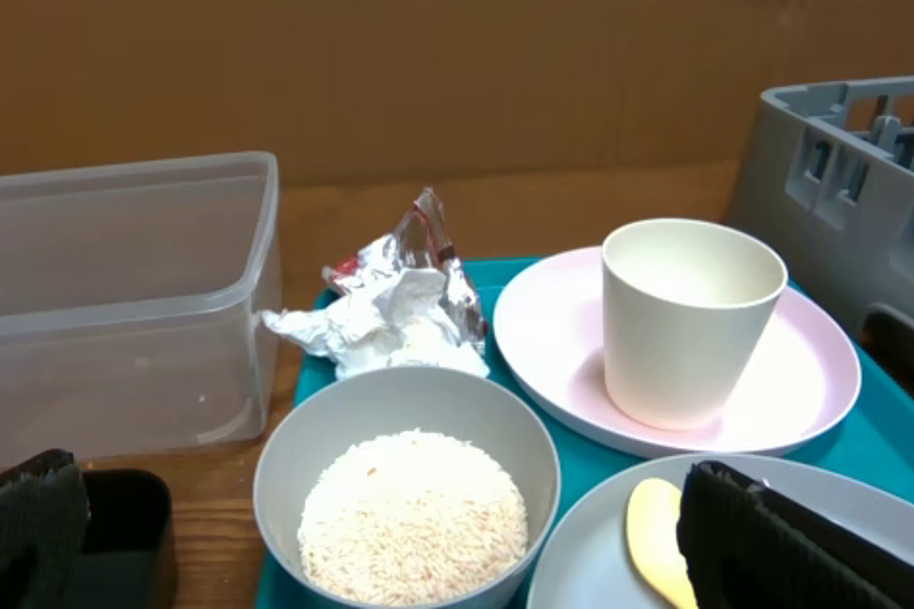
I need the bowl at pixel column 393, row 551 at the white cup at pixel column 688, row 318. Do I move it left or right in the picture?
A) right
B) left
A

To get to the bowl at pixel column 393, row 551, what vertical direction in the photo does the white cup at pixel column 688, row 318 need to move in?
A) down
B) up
A

